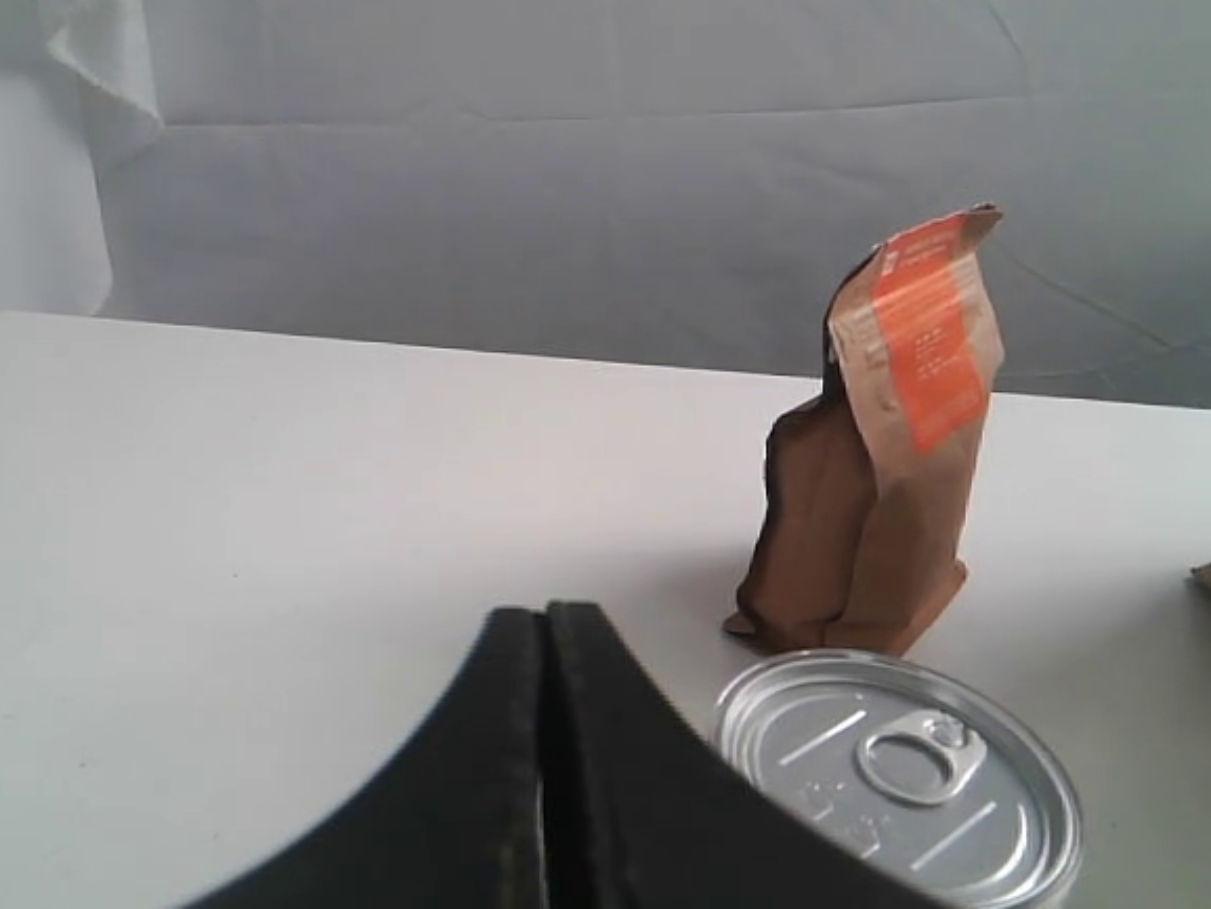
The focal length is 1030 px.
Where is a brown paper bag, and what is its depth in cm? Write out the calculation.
Pixel: (867, 473)
Edge pixels: (794, 409), (976, 450)
Size in pixels = √((976 - 794)² + (450 - 409)²) = 187 px
True size ≈ 7.0 cm
Distance = focal length · true size / size in pixels = 1030 · 7.0 / 187 = 38.6 cm
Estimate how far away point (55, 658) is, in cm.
40.7
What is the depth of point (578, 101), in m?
0.829
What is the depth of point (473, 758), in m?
0.082
